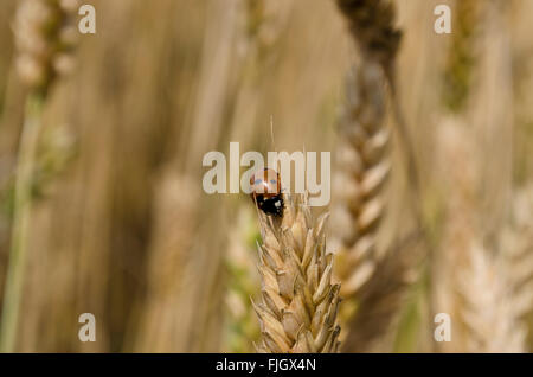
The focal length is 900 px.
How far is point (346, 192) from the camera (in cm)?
17.0
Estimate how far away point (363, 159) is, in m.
0.170
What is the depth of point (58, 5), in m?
0.191
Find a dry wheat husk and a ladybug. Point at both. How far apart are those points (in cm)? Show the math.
Dry wheat husk: pixel (296, 283), depth ≈ 12.3 cm
Ladybug: pixel (267, 191), depth ≈ 14.5 cm
Gap in the image plane ≈ 1.3 cm
Depth gap = 14.5 - 12.3 = 2.2 cm
Straight-line distance = sqrt(gap in the image plane^2 + depth gap^2) = sqrt(1.3^2 + 2.2^2) = 2.6 cm
